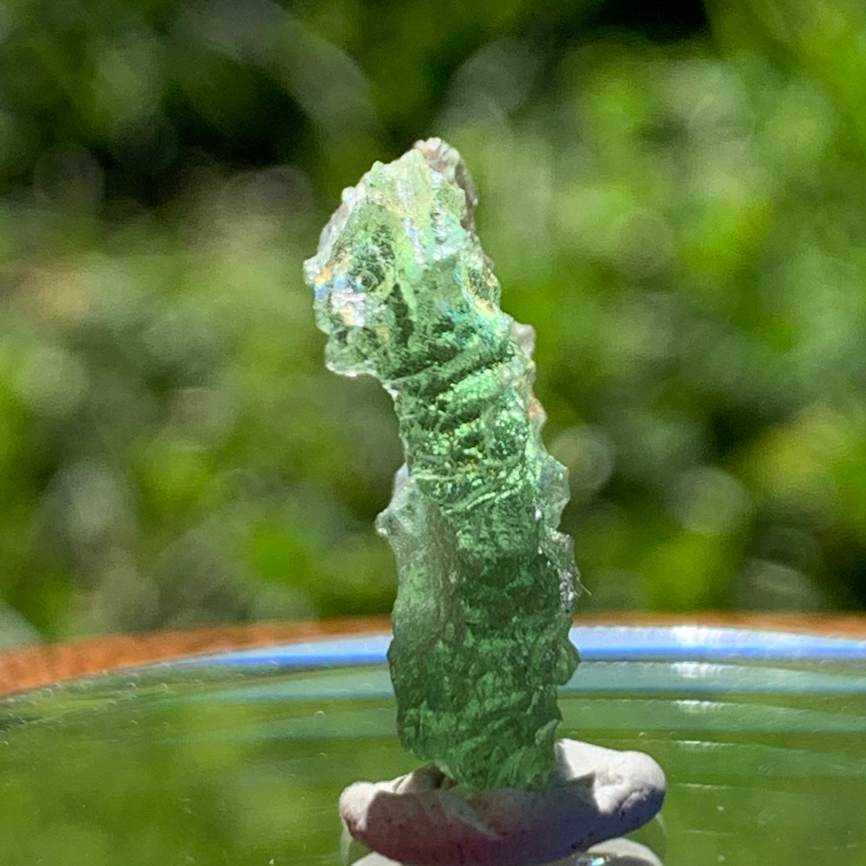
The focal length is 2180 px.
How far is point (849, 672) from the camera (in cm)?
9.8
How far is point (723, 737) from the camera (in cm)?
9.0
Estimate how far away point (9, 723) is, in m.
0.091
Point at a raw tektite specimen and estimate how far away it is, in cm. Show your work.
Location: (455, 471)
Endpoints: (397, 159), (512, 783)
Apparent size = sqrt((512 - 397)^2 + (783 - 159)^2) = 635 px
True size: about 2.2 cm
Depth = focal length * true size / apparent size = 2180 * 2.2 / 635 = 7.6 cm
